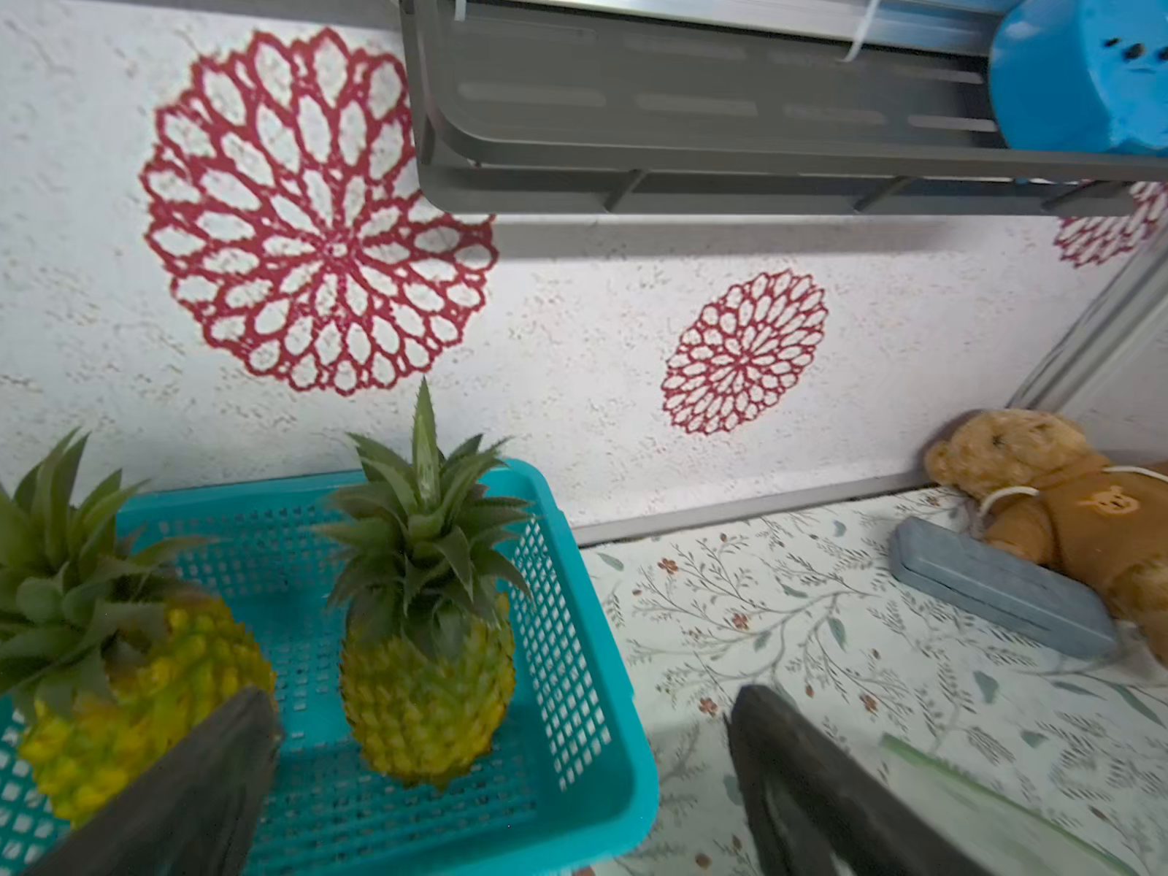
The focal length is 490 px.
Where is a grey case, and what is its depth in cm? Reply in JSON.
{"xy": [945, 563], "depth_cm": 46.1}
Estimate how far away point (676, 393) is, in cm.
45.4
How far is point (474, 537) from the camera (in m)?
0.23
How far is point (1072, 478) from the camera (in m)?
0.50
